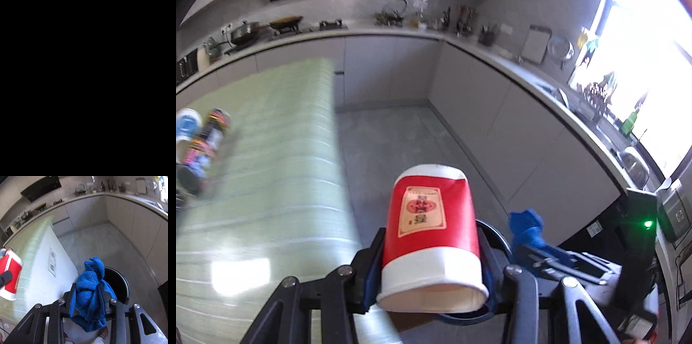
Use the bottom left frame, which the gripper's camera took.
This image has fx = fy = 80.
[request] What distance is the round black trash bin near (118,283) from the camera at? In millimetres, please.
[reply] The round black trash bin near (118,283) sits about 330 millimetres away.
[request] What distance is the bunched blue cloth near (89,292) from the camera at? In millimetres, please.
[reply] The bunched blue cloth near (89,292) sits about 111 millimetres away.
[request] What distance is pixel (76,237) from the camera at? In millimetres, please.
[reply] Pixel (76,237) sits about 1721 millimetres away.
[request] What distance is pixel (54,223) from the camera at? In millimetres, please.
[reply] Pixel (54,223) sits about 1574 millimetres away.
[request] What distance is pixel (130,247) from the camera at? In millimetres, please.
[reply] Pixel (130,247) sits about 1199 millimetres away.
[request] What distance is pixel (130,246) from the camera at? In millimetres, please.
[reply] Pixel (130,246) sits about 1211 millimetres away.
